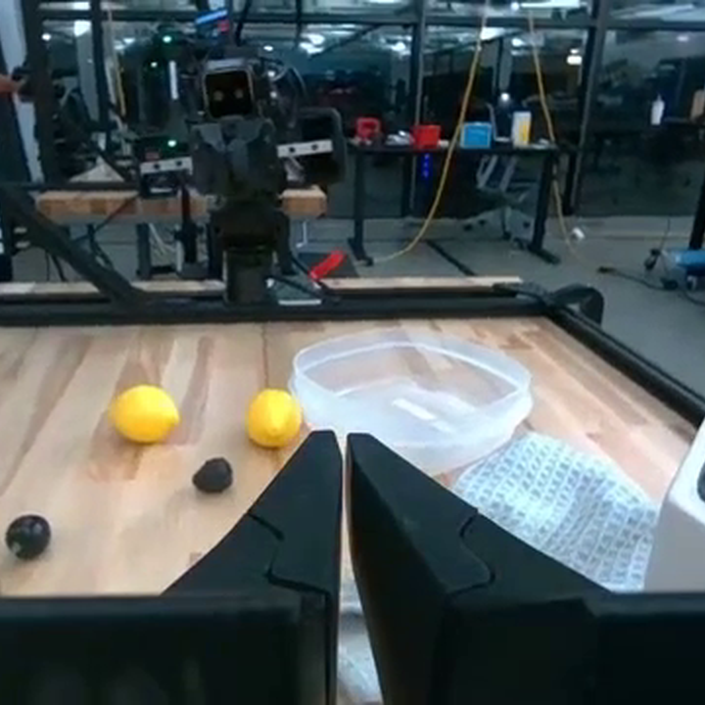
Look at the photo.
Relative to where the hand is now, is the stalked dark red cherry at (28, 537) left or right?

Left

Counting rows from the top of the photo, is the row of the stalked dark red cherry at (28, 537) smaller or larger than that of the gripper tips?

Larger

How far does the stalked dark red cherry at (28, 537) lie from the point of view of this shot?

~14.3 in

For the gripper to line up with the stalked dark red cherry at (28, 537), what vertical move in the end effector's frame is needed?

Down: 6.8 in

